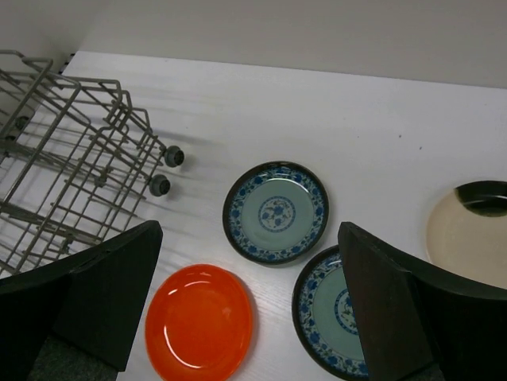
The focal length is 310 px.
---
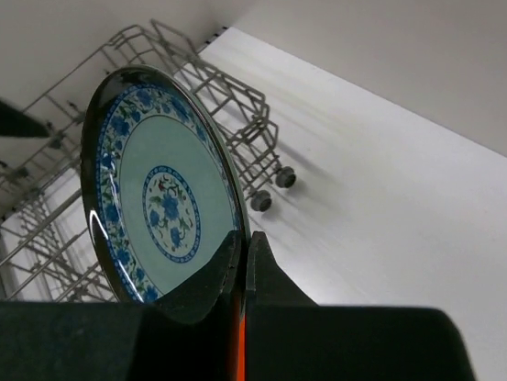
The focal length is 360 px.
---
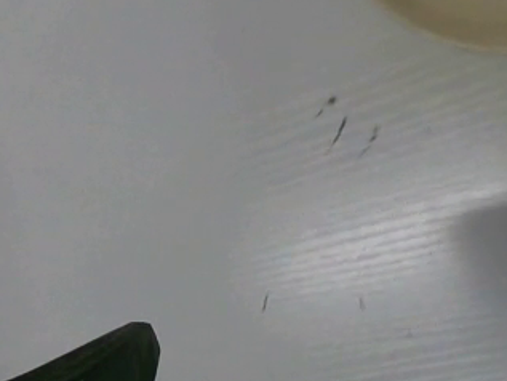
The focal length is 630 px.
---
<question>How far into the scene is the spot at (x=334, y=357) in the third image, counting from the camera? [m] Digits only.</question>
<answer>0.247</answer>
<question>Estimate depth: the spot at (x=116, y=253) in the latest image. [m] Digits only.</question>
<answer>0.319</answer>
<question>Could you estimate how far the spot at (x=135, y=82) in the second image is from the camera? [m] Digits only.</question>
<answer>0.186</answer>
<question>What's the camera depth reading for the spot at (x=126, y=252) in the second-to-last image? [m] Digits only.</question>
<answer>0.229</answer>
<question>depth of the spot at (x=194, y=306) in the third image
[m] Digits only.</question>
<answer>0.291</answer>
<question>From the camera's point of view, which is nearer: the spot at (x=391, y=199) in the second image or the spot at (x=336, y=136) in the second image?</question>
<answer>spot at (x=391, y=199) in the second image</answer>
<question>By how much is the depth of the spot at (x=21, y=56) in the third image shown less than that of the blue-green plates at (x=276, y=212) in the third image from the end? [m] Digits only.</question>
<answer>0.095</answer>
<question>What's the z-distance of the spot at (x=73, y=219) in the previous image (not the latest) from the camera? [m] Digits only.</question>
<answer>0.712</answer>
